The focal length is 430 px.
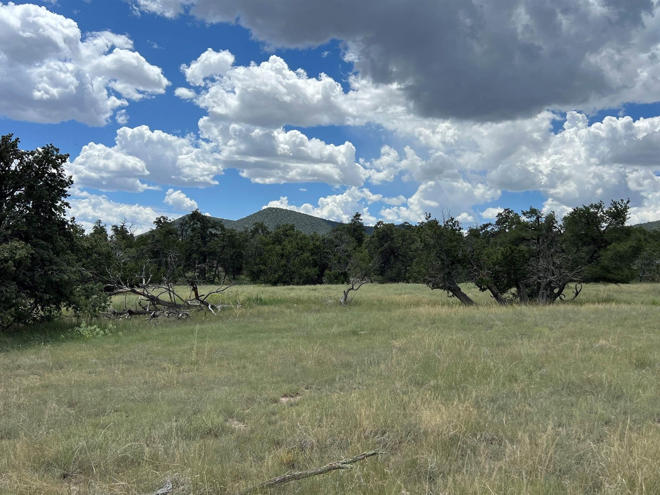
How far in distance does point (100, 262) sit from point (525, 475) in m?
19.9

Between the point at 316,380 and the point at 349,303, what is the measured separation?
15.5 metres

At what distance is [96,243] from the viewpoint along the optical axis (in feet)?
65.6

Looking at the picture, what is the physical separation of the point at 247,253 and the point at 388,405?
62.1 m

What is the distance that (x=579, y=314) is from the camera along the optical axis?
53.6 feet

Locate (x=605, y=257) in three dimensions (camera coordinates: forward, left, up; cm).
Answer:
(3287, -2190, -77)

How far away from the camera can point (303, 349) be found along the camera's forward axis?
11.8 meters

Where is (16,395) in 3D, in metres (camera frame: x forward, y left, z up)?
(8.04, 5.42, -2.58)

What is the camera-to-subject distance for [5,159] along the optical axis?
601 inches

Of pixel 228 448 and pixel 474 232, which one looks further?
pixel 474 232

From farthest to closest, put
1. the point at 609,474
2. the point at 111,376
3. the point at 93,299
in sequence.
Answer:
the point at 93,299 → the point at 111,376 → the point at 609,474

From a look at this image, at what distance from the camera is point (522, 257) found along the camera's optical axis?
23.3 metres

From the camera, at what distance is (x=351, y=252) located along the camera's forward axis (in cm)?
6251

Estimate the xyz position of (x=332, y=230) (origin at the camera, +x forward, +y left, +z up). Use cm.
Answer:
(7370, -63, 286)

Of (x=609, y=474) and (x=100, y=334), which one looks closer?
(x=609, y=474)

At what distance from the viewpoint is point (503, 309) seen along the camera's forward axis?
62.7ft

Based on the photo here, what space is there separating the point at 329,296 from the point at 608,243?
775 inches

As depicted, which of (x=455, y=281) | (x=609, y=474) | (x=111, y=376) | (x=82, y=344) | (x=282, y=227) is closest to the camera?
(x=609, y=474)

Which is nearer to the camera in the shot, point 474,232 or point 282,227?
point 474,232

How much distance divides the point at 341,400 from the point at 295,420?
39.1 inches

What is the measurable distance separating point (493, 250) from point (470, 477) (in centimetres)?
2156

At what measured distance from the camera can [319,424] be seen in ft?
20.0

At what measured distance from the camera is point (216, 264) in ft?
209
